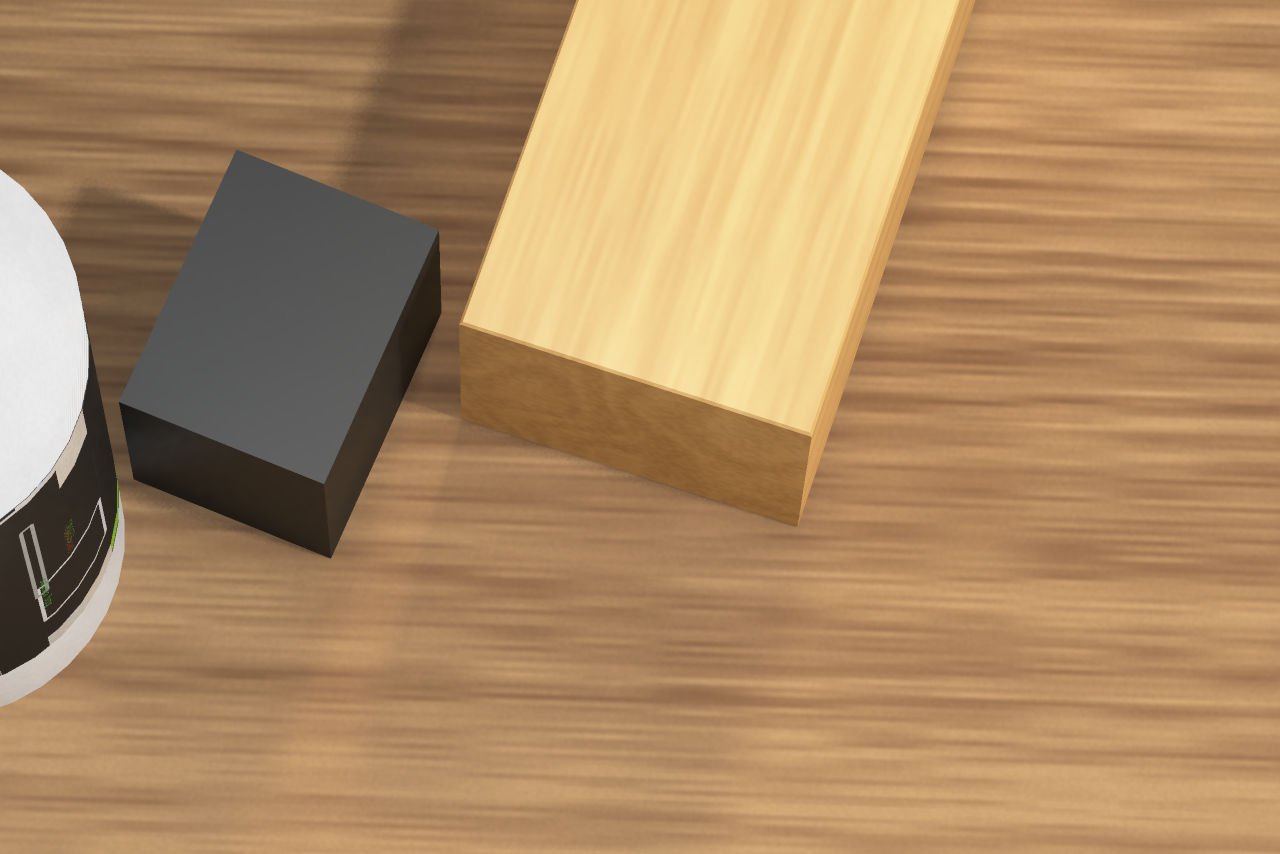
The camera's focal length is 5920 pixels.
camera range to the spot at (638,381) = 83 centimeters
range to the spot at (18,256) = 76 centimeters
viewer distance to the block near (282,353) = 83 centimeters
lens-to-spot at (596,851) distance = 85 centimeters
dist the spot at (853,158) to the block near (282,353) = 9 centimeters
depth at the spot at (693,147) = 84 centimeters
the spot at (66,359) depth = 77 centimeters
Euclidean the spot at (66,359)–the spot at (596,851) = 12 centimeters
